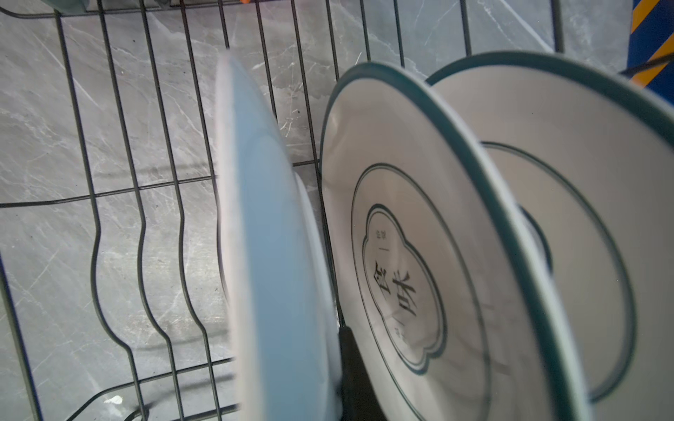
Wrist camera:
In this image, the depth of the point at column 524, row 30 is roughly twenty-two centimetres.
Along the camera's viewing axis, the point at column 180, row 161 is nineteen centimetres out.
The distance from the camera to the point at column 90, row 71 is eighteen centimetres.
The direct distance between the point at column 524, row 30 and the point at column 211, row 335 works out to thirty-nine centimetres.
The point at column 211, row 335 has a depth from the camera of twenty centimetres.
